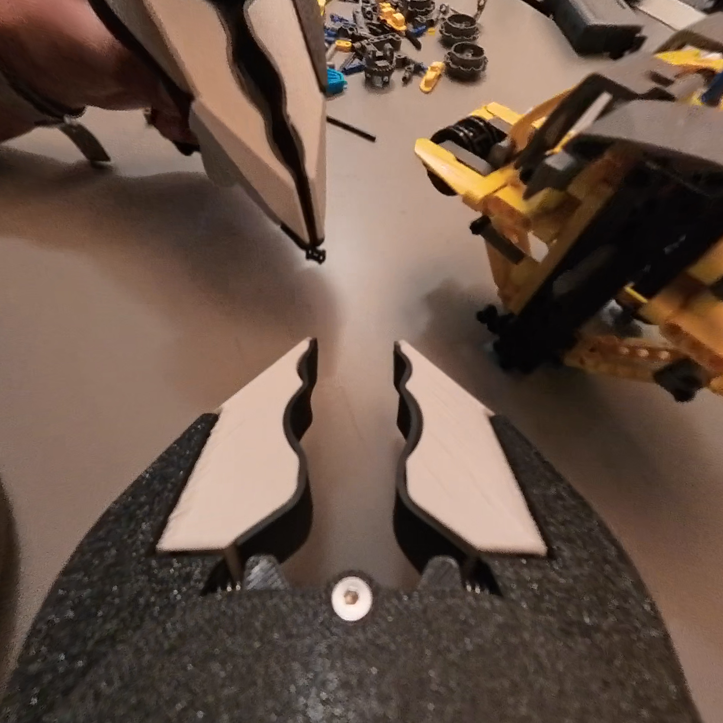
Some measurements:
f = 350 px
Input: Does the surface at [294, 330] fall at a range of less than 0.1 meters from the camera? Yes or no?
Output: No.
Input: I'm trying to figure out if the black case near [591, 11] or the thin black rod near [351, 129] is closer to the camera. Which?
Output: thin black rod
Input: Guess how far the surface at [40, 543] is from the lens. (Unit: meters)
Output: 0.144
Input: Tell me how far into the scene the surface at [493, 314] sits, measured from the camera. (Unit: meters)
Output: 0.180
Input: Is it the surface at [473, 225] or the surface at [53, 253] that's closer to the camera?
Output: surface at [473, 225]
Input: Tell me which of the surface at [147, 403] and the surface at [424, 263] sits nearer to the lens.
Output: surface at [147, 403]
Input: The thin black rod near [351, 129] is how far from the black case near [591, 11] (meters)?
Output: 0.289
